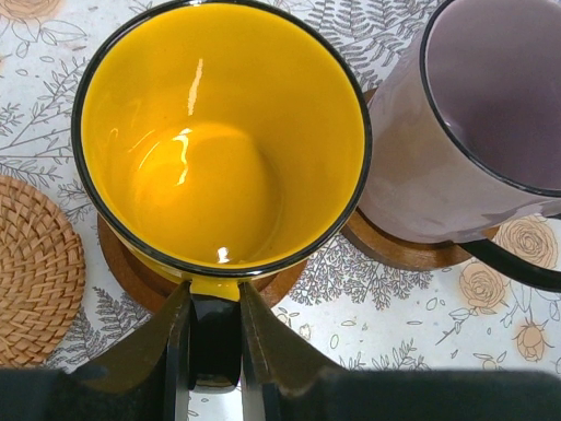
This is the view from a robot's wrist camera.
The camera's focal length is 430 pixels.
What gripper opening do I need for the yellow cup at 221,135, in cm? 8.5 centimetres
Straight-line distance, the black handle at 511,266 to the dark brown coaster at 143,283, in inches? 6.7 inches
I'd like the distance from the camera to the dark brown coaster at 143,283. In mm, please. 202 millimetres
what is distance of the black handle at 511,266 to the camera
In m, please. 0.192 metres
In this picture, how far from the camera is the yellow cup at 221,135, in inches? 7.0 inches
